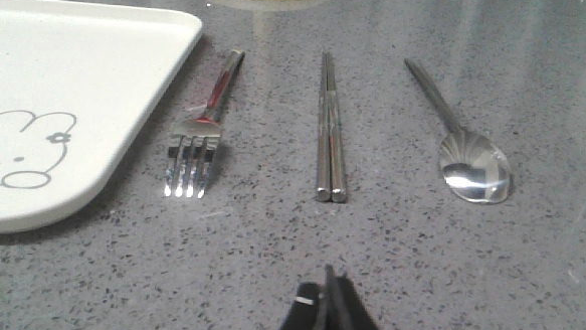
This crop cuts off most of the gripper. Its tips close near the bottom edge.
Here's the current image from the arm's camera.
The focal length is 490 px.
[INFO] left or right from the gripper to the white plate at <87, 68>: left
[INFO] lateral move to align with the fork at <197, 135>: 6.4 cm left
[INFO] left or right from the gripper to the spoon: right
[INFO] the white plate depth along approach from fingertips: 23.1 cm
